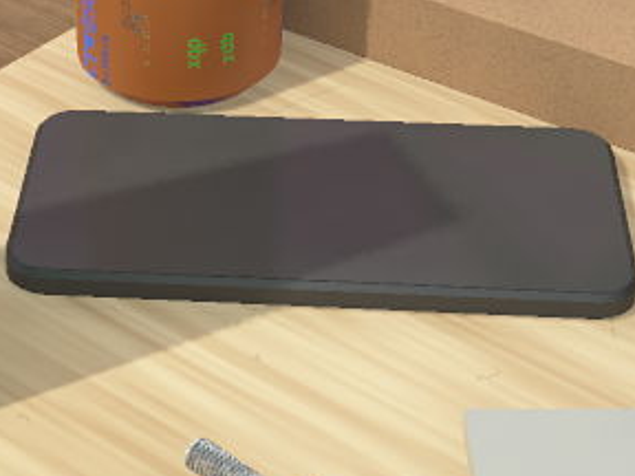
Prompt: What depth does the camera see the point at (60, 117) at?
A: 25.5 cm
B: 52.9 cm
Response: B

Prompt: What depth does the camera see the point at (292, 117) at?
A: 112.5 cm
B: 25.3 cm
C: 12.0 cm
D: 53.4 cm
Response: D

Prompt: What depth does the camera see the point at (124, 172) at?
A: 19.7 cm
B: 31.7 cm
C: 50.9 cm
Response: C

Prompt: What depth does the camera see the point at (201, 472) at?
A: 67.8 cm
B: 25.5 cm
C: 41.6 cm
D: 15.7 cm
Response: C

